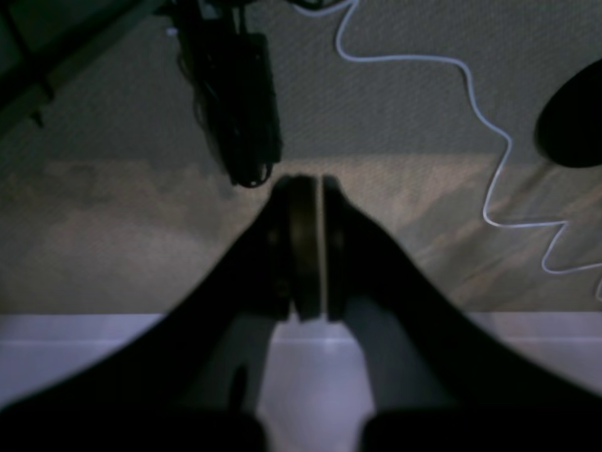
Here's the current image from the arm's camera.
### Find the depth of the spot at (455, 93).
59.7 cm

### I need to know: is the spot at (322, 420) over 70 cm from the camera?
yes

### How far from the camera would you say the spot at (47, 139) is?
69.1 cm

